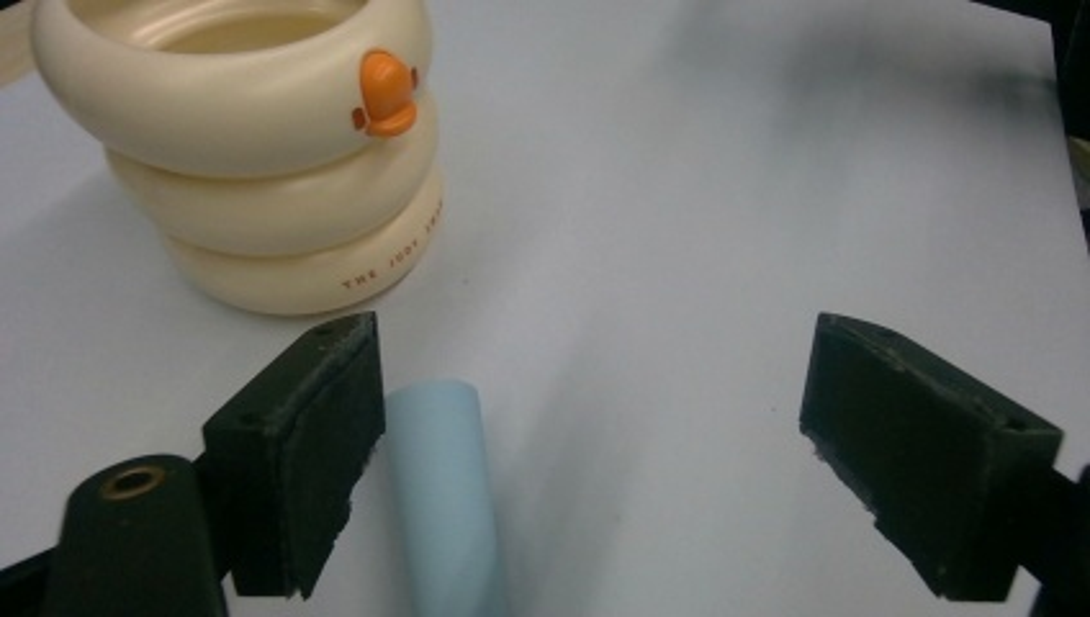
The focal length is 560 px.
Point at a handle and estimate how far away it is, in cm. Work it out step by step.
Pixel: (443, 494)
Endpoints: (396, 508), (490, 494)
Size in pixels = √((490 − 396)² + (508 − 494)²) = 95 px
Physical size ≈ 2.6 cm
Depth = focal length × physical size / size in pixels = 560 × 2.6 / 95 = 15.3 cm
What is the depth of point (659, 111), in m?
0.301
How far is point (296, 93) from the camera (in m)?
0.137
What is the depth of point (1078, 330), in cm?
24.3
